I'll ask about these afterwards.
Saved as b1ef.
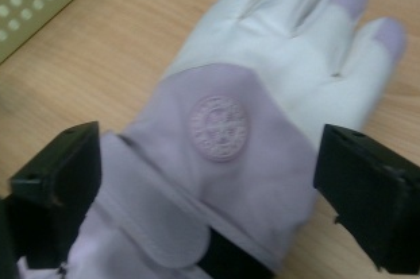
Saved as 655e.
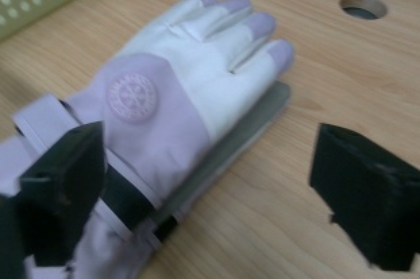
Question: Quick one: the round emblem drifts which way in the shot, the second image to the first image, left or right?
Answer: Right.

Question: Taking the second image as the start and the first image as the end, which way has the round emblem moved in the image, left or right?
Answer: Right.

